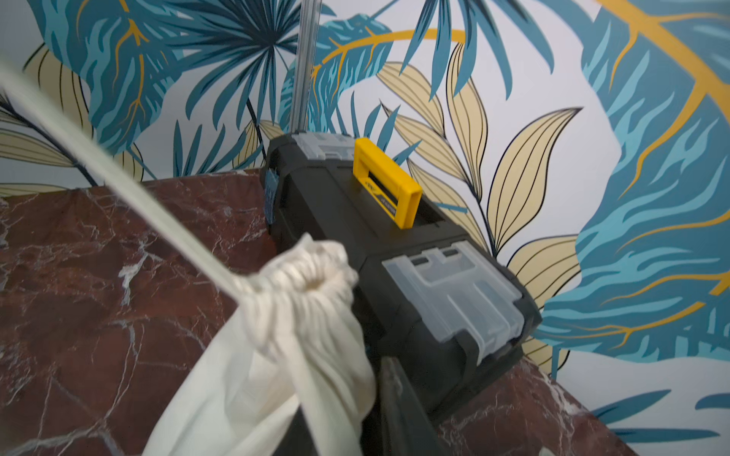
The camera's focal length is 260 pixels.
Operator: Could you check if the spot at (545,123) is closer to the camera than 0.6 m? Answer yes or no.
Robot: yes
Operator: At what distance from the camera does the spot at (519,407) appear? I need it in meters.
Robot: 0.367 m
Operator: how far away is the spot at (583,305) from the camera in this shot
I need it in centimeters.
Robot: 38.5 cm
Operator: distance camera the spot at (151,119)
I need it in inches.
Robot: 20.6 in
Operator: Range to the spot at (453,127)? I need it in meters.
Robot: 0.459 m
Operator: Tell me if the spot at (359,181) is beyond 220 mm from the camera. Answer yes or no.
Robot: yes
